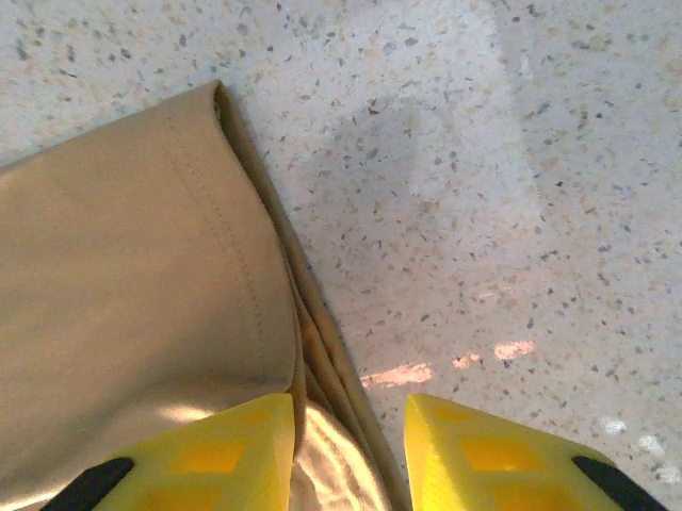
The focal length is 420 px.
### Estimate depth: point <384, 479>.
Somewhere near 16.3 centimeters.

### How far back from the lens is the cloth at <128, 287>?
Estimated at 14.7 centimeters.

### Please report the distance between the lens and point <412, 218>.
About 13.7 centimeters from the camera.

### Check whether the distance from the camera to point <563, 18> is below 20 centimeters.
yep

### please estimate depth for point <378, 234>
Estimated at 13.9 centimeters.

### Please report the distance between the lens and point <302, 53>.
Approximately 12.6 centimeters.

